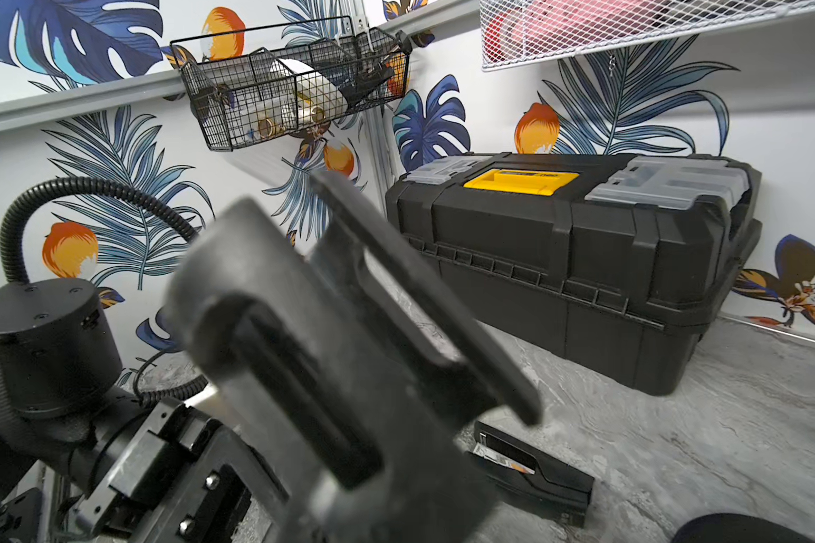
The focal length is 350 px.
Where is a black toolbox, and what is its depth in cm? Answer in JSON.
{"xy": [601, 279], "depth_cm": 34.8}
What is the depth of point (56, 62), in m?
0.50
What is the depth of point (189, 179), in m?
0.64
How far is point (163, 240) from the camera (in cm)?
64.0
